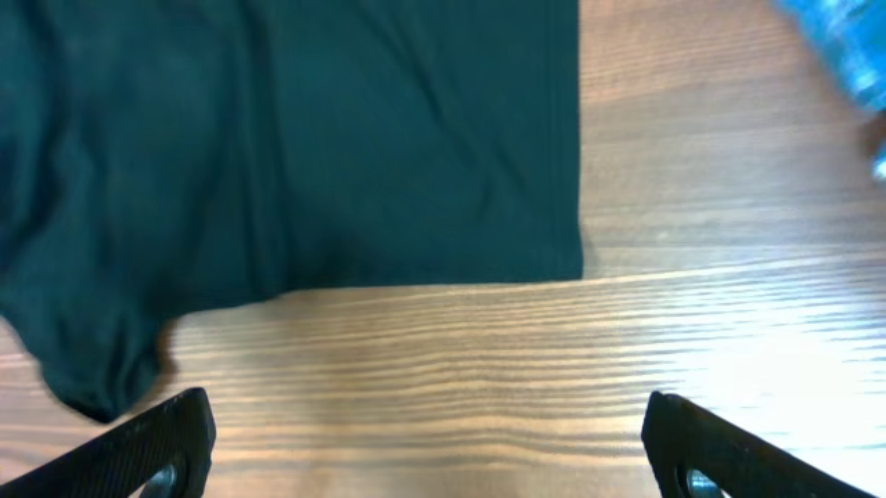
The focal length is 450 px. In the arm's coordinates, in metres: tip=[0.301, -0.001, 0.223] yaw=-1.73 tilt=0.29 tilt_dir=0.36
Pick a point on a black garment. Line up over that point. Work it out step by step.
Black garment: pixel (266, 147)
Spot straight below the gripper: (487, 239)
Gap right in the image ≈ -0.169 m
Gap up in the image ≈ 0.064 m
Image right, in the arm's axes = (cos(yaw), sin(yaw)) = (cos(-1.73), sin(-1.73)) = (-0.159, -0.987)
Image up, in the arm's axes = (-sin(yaw), cos(yaw)) = (0.987, -0.159)
Move = gap right × image right + gap up × image up = -0.169 × (-0.159, -0.987) + 0.064 × (0.987, -0.159) = (0.090, 0.157) m
Target = tip + move = (0.301, -0.001) + (0.090, 0.157) = (0.391, 0.156) m
Length of the move = √(0.090² + 0.157²) = 0.181 m
Lined up already (within 0.02 m)? 0.181 ≥ 0.02, so no
